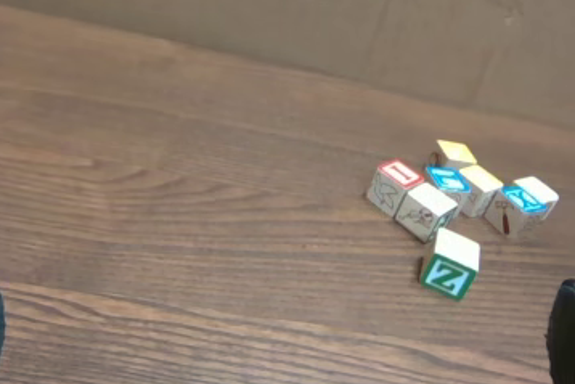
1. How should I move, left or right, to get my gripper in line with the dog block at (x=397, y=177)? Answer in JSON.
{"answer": "right"}
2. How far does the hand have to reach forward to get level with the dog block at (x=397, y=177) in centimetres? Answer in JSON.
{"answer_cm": 28.3}
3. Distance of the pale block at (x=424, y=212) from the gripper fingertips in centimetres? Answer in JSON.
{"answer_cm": 32.2}
